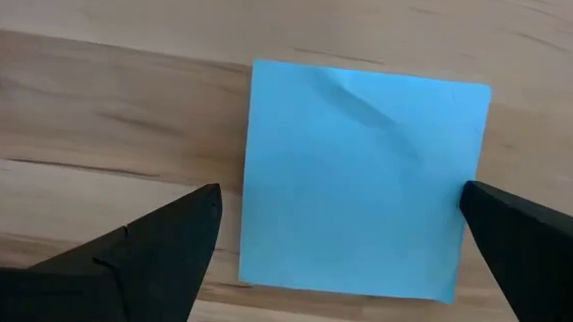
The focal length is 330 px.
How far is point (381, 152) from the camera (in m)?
0.10
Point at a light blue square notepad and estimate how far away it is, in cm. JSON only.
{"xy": [365, 137], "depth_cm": 10.3}
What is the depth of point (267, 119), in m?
0.10
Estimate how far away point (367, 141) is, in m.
0.10
